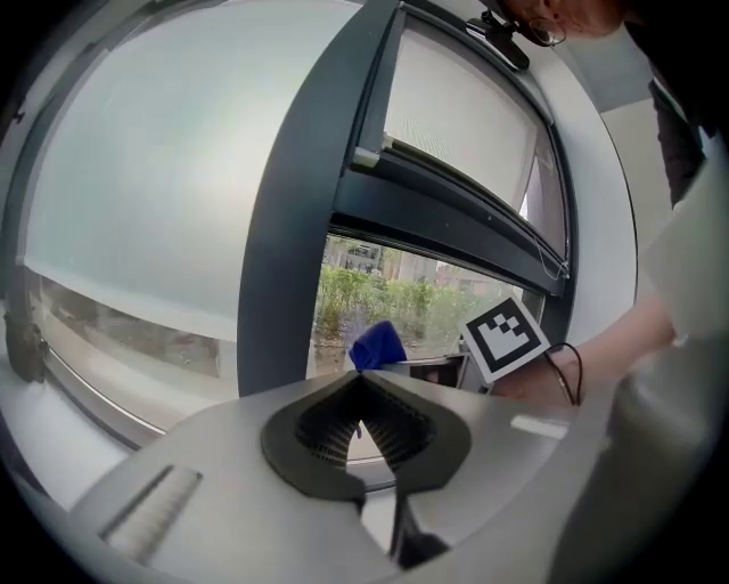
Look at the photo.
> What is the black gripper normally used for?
Grasping and holding objects
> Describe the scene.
A gripper with black ribbed fingers is holding a blue cloth-like item in front of a dark-framed window with pale blinds. Green plants can be seen outside through the lower part of the window. On the right are a person's arm and part of their face, near a square black-and-white marker.
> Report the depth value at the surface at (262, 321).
The distance from the camera to the surface at (262, 321) is 15.9 centimeters.
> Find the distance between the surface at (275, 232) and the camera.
The range from the camera to the surface at (275, 232) is 14.9 centimeters.
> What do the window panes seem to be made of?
Glass
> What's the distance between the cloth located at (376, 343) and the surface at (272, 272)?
As the crow flies, the cloth located at (376, 343) to the surface at (272, 272) is 14.8 centimeters.
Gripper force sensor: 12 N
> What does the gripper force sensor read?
12 N
